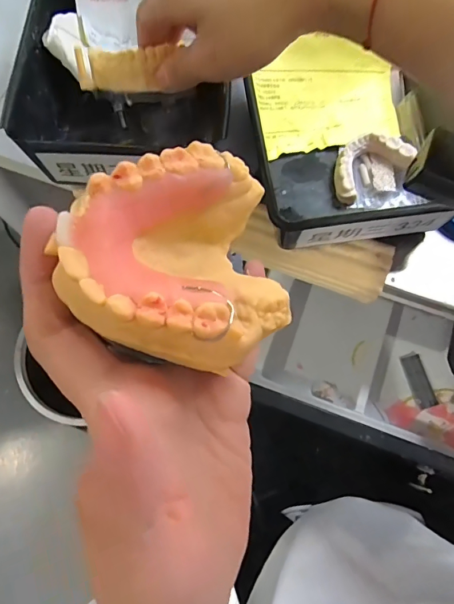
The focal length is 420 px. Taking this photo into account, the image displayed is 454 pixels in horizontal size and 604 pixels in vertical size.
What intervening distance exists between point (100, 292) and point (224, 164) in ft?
0.196

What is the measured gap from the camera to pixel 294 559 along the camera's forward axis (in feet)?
1.051

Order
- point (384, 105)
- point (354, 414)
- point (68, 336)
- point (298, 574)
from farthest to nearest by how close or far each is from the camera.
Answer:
1. point (354, 414)
2. point (384, 105)
3. point (298, 574)
4. point (68, 336)

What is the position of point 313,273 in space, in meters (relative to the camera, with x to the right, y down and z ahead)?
(0.072, -0.023, 0.351)

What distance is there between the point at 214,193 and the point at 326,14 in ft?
0.403

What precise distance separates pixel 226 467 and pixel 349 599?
0.232 m

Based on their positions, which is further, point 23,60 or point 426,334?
point 426,334

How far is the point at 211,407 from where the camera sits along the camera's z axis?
159 millimetres

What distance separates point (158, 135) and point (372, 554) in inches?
15.98

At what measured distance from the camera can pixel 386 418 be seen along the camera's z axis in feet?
1.556

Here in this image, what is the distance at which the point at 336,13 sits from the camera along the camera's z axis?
0.194m

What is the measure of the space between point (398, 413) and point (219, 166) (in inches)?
16.78

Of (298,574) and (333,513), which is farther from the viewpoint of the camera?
(333,513)

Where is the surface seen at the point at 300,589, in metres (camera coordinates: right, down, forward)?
(0.052, 0.203, 0.298)

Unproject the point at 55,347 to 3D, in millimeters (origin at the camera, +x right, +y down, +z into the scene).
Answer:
(-55, 14, 135)

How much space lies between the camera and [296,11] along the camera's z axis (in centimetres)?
20.0

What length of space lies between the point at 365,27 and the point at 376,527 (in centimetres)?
39.1

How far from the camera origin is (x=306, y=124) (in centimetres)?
36.5

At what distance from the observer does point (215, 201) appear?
14.3 centimetres

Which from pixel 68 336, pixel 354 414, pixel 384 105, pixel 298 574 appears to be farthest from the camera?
pixel 354 414

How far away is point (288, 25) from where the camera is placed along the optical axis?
0.680ft

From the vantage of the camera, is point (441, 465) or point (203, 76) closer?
point (203, 76)

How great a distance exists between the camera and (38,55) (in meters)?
0.333
